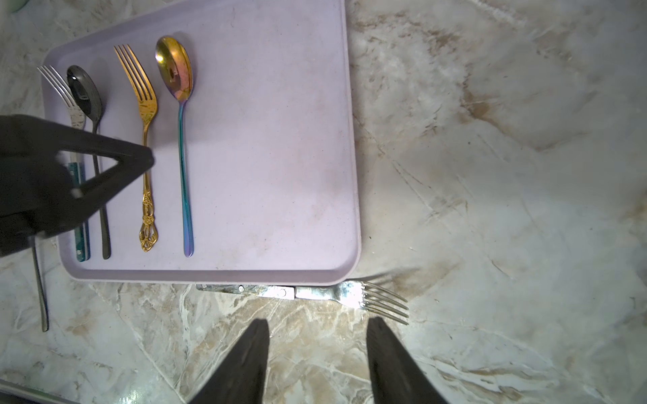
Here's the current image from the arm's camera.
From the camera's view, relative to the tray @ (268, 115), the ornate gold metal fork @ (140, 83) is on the left.
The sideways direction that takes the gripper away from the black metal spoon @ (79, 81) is right.
